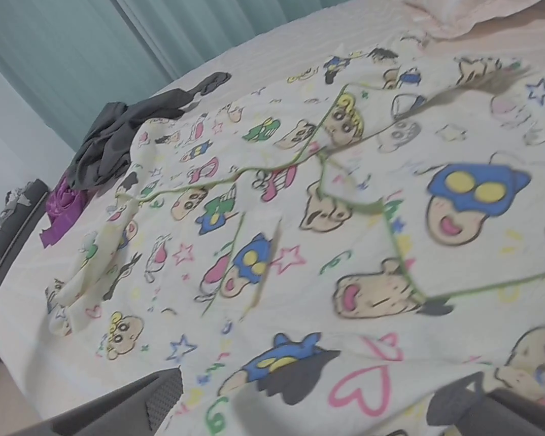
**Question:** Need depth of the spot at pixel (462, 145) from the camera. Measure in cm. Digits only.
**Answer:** 15.2

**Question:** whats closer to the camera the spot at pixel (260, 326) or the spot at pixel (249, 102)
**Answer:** spot at pixel (260, 326)

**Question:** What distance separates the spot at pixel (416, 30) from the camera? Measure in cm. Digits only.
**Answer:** 30.9

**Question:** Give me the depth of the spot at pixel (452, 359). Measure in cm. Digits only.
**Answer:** 8.3

